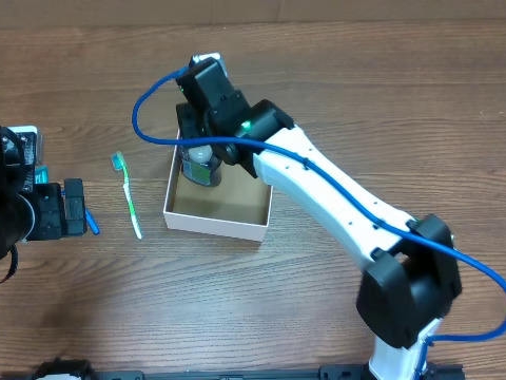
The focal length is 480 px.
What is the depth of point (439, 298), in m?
0.48
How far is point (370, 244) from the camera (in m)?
0.46
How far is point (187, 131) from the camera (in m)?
0.72
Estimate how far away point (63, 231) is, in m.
0.55
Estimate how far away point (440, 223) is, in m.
0.46
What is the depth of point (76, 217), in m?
0.56
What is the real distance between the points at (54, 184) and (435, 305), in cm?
42.4
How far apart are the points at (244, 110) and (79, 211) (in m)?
0.24
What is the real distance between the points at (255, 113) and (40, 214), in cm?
27.3
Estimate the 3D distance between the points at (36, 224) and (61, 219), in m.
0.03
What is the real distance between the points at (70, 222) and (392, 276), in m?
0.36
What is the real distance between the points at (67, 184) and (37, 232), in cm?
6.6
